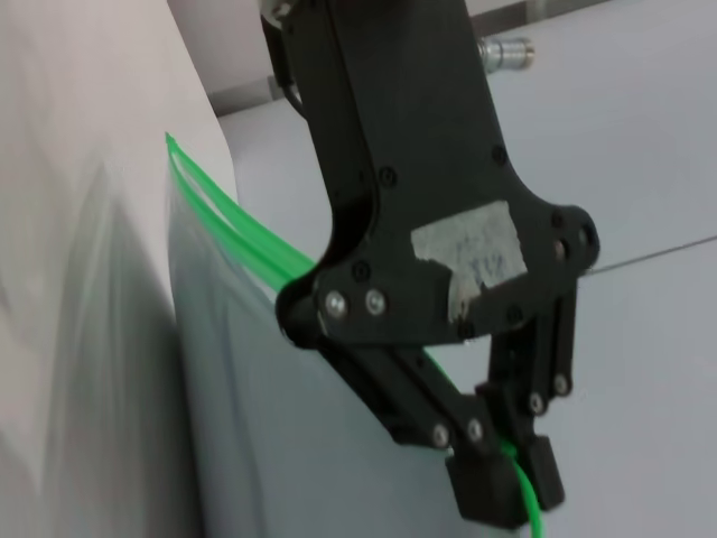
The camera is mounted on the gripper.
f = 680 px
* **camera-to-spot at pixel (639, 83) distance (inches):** 29
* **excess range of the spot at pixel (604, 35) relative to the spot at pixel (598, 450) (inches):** 13
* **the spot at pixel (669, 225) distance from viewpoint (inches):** 24
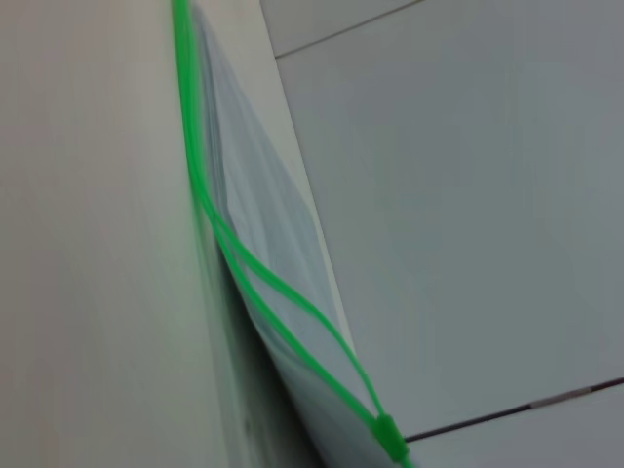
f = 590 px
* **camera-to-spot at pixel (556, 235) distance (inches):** 18
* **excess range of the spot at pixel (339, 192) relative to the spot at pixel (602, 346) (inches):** 4
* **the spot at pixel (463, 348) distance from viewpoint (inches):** 18
